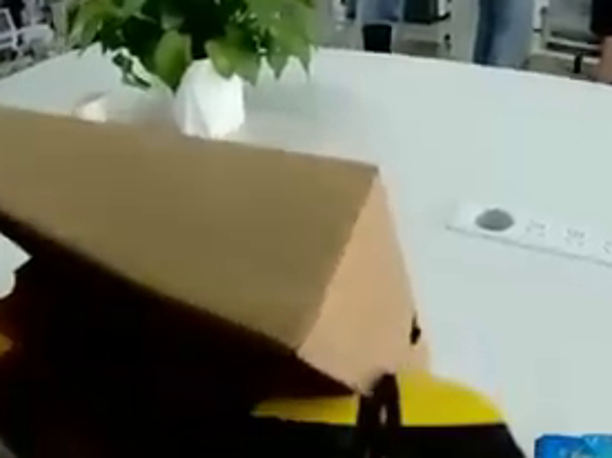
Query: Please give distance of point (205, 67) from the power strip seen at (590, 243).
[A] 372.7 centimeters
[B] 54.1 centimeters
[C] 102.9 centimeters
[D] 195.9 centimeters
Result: [B]
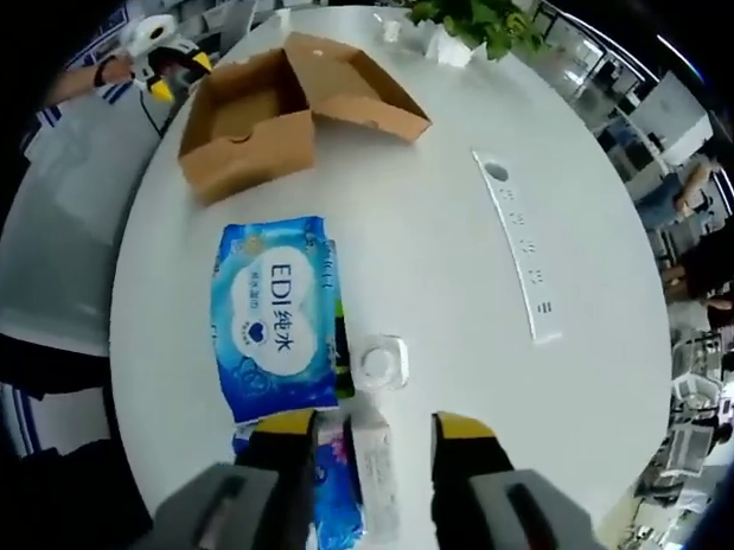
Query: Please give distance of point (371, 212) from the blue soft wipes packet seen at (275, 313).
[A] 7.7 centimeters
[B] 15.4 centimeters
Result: [B]
